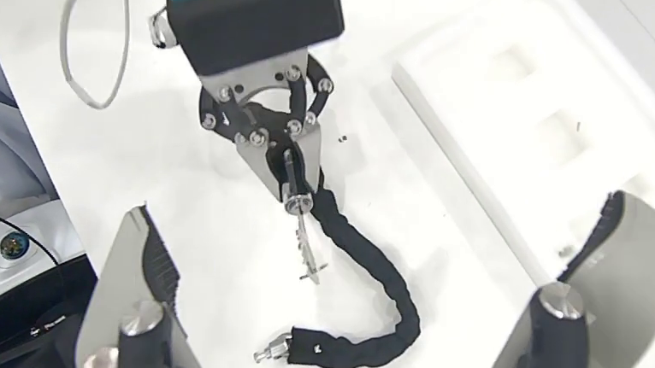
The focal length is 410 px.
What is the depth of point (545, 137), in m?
0.42
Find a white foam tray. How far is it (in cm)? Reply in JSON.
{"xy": [532, 102], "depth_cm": 42.2}
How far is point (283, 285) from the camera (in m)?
0.42
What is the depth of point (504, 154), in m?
0.41
